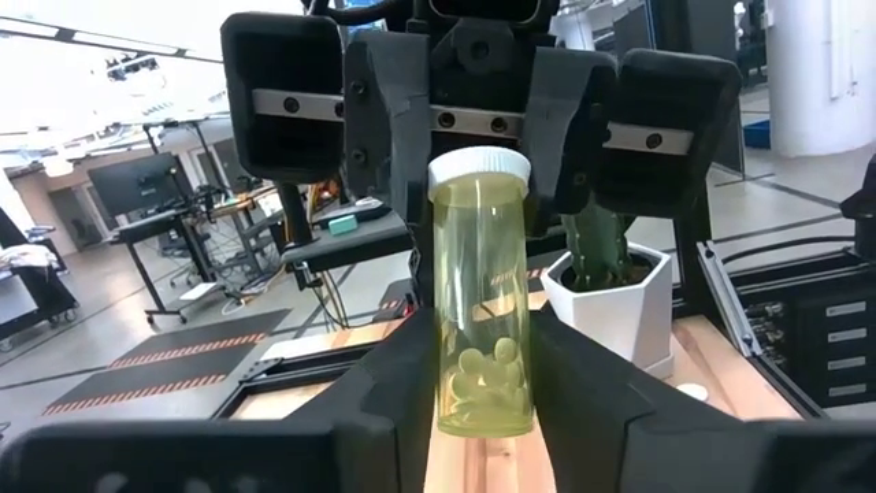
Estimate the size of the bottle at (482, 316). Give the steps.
Physical size ≈ 6.2 cm
Edges: (478, 148), (485, 437)
Size in pixels = √((485 − 478)² + (437 − 148)²) = 289 px
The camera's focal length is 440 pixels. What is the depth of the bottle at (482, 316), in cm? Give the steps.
Distance = focal length × physical size ÷ size in pixels = 440 × 6.2 ÷ 289 = 9.4 cm
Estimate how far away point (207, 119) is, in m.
4.722
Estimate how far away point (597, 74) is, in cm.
14.5
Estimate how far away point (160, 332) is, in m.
3.755
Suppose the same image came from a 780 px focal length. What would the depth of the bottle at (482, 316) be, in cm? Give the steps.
Distance = focal length × physical size ÷ size in pixels = 780 × 6.2 ÷ 289 = 16.7 cm
